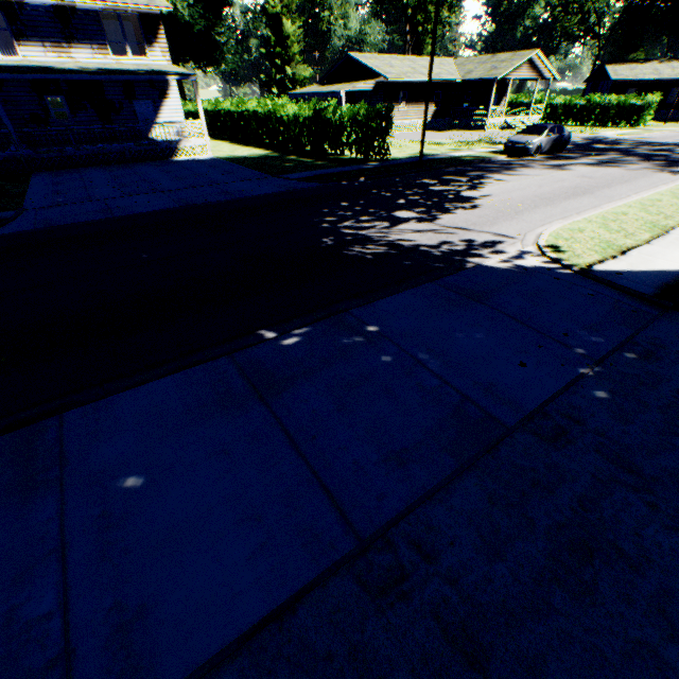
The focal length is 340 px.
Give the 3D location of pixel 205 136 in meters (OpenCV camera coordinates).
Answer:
(-8.99, -13.61, 22.73)

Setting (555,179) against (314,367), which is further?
(555,179)

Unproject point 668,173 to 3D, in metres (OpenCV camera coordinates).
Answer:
(15.57, -7.85, 16.05)

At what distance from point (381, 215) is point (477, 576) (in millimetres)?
10101

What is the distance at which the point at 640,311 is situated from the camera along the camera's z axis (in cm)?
595

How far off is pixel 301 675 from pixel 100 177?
2187 cm

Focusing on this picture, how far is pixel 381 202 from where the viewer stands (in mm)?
12375

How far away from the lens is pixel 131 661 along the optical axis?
7.63 ft

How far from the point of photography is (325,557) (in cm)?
284

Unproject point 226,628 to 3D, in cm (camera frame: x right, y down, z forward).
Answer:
(-82, 210, 247)

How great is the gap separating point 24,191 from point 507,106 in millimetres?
54017

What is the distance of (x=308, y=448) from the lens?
145 inches

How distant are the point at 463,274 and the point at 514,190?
8986mm

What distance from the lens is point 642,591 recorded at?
8.61 feet

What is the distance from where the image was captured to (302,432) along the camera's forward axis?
3850 mm

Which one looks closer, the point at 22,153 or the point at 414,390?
the point at 414,390

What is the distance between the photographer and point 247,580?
8.88 feet

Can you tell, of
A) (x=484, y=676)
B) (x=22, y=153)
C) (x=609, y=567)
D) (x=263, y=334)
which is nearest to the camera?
(x=484, y=676)

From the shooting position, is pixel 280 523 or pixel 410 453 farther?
pixel 410 453

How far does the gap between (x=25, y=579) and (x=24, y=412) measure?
2278mm

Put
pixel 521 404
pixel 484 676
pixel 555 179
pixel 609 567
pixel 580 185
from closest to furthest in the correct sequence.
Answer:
pixel 484 676
pixel 609 567
pixel 521 404
pixel 580 185
pixel 555 179

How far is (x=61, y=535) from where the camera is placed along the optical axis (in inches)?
117

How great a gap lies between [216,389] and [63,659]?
8.63ft
